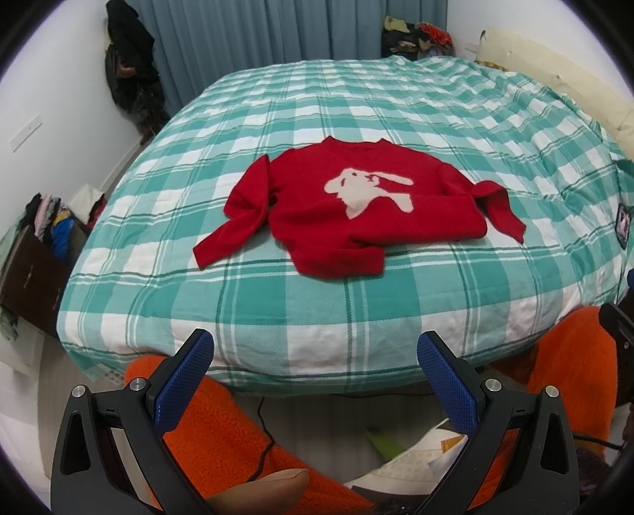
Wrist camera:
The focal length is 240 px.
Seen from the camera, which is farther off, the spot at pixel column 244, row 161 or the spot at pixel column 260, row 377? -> That's the spot at pixel column 244, row 161.
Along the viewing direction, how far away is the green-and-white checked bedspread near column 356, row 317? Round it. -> About 30 cm from the camera.
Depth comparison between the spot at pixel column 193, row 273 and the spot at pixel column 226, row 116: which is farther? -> I think the spot at pixel column 226, row 116.
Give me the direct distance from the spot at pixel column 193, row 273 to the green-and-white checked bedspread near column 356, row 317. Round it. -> It comes to 25 cm.
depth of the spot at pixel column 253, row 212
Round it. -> It's roughly 37 cm from the lens.
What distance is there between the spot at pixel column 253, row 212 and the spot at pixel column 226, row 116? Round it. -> The distance is about 59 cm.
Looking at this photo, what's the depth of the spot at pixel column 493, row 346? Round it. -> The depth is 30 cm.
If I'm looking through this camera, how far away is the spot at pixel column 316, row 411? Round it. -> I'd say 64 cm.
